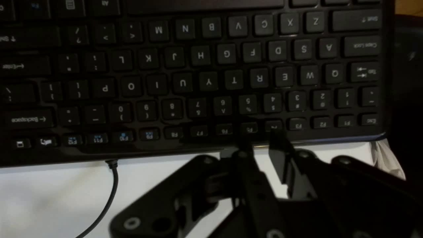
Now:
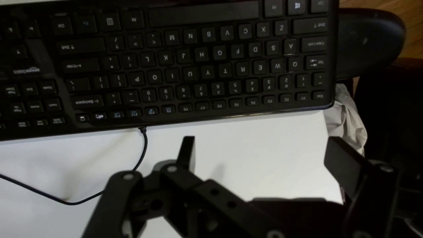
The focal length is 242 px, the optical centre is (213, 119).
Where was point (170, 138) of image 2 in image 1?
[152, 177]
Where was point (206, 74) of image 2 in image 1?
[206, 85]
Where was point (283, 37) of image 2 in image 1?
[318, 35]
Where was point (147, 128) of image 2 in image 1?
[119, 162]
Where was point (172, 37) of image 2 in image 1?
[158, 30]
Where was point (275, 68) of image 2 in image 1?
[306, 79]
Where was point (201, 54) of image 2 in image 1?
[200, 55]
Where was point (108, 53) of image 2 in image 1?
[65, 49]
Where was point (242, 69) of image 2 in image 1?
[259, 78]
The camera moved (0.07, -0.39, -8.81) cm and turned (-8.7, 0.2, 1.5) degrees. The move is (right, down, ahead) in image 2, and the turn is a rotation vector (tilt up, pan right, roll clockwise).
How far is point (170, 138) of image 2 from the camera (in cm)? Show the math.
Same point in image 1: (152, 177)
Lens distortion: small
Without the rotation = (152, 177) rotated by (8.7, -0.2, -1.5) degrees = (154, 141)
Disparity in x = 154 - 170 = -16 px
Pixels from centre = 154 - 213 = -59 px
Depth = (focal length · move right - pixels from centre · move ahead) / disparity = (242 · 0.07 - (-59) · (-8.81)) / (-16) = (16.94 - 519.79) / (-16) = -502.85 / (-16) = 31.4 cm
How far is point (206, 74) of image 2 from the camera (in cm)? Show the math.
Same point in image 1: (206, 85)
Lens distortion: small
Without the rotation = (206, 85) rotated by (8.7, -0.2, -1.5) degrees = (203, 47)
Disparity in y = 47 - 74 = -27 px
Pixels from centre = 47 - 119 = -72 px
Depth = (focal length · move down - pixels from centre · move ahead) / disparity = (242 · (-0.39) - (-72) · (-8.81)) / (-27) = (-94.38 - 634.32) / (-27) = -728.7 / (-27) = 27.0 cm
